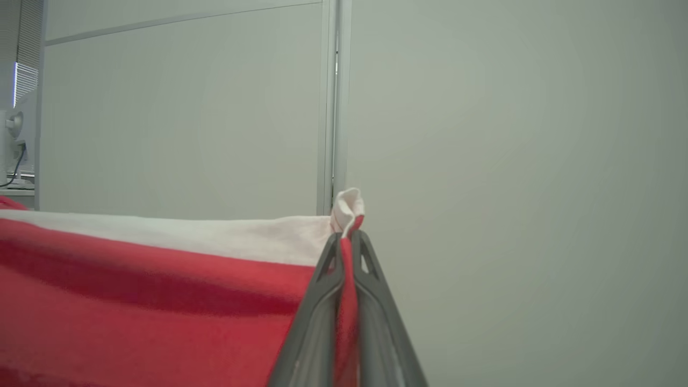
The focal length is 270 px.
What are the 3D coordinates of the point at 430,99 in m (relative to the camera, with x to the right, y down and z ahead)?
(0.204, -0.272, 0.619)

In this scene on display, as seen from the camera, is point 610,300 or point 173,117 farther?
point 173,117

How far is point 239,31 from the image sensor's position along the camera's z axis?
0.71 metres

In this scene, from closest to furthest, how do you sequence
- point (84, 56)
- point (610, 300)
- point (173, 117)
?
point (610, 300) → point (173, 117) → point (84, 56)

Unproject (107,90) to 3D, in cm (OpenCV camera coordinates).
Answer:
(-72.7, -38.8, 79.1)

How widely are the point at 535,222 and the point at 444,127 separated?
29.3cm

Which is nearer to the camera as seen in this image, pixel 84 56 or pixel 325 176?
pixel 325 176

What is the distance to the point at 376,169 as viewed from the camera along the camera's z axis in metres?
0.64

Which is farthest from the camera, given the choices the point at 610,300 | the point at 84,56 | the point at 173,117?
the point at 84,56

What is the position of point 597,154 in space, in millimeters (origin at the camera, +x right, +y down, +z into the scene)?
(550, -131, 551)

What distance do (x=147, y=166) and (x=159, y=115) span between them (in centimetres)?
15.4

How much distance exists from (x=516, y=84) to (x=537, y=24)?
0.14m

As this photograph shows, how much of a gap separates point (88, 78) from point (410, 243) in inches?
43.54

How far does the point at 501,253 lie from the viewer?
0.59 metres

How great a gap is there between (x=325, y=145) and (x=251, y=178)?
0.709ft

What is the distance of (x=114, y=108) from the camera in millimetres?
786

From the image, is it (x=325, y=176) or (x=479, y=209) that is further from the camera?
(x=325, y=176)

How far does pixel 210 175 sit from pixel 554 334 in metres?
0.93

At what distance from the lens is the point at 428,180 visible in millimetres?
621

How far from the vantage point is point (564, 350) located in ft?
1.86

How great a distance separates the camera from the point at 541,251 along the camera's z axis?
1.888 ft

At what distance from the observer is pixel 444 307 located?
615 millimetres

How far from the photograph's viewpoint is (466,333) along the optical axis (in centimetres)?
60.7
